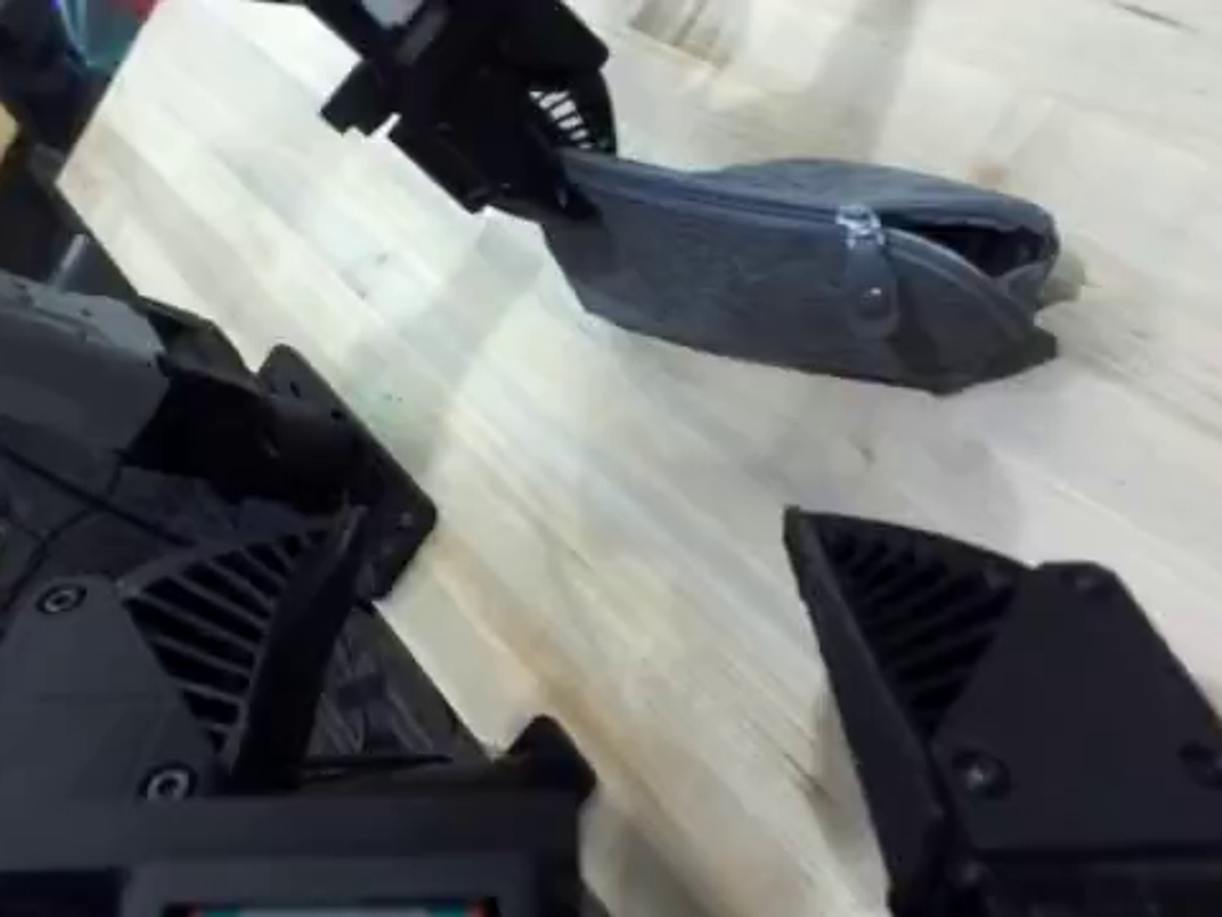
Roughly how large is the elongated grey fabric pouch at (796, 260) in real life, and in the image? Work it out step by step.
Actual size ≈ 20.9 cm
Endpoints: (556, 221), (1039, 300)
Size in the image = √((1039 − 556)² + (300 − 221)²) = 489 px
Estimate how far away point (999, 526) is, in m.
0.374
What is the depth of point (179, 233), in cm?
76.5
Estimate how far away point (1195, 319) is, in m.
0.351
